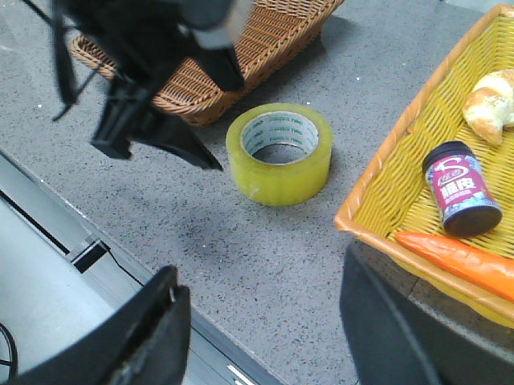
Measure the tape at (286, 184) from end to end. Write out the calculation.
Actual size ≈ 10.2 cm
Endpoints: (228, 154), (330, 154)
Size in the image = 330 − 228 = 102 px
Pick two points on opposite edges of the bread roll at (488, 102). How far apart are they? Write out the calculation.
Actual size ≈ 7.8 cm
Endpoints: (488, 74), (488, 142)
Size in the image = 142 − 74 = 68 px
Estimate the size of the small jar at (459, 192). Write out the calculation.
Actual size ≈ 8.8 cm
Endpoints: (438, 146), (479, 234)
Size in the image = √((479 − 438)² + (234 − 146)²) = 97 px
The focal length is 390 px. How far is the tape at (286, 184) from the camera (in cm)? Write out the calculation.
Depth = focal length × actual size ÷ size in the image = 390 × 10.2 ÷ 102 = 39.0 cm
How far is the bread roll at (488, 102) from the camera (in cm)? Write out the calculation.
Depth = focal length × actual size ÷ size in the image = 390 × 7.8 ÷ 68 = 44.7 cm
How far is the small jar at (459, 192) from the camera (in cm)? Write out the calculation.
Depth = focal length × actual size ÷ size in the image = 390 × 8.8 ÷ 97 = 35.4 cm
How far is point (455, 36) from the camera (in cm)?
59.4
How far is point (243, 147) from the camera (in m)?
0.406
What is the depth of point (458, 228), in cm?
34.9
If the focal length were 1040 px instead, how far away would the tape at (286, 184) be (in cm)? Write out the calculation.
Depth = focal length × actual size ÷ size in the image = 1040 × 10.2 ÷ 102 = 104.0 cm
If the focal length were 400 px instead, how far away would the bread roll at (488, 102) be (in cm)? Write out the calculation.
Depth = focal length × actual size ÷ size in the image = 400 × 7.8 ÷ 68 = 45.9 cm
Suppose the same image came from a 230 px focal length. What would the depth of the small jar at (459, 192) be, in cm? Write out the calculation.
Depth = focal length × actual size ÷ size in the image = 230 × 8.8 ÷ 97 = 20.9 cm
